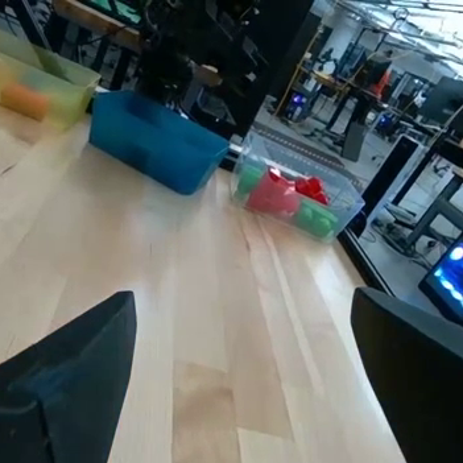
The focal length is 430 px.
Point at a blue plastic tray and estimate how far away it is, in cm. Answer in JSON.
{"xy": [158, 143], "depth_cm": 56.9}
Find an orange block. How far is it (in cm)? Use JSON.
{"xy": [20, 98], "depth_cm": 57.6}
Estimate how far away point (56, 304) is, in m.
0.316
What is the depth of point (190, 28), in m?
0.506
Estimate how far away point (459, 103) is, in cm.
378.2
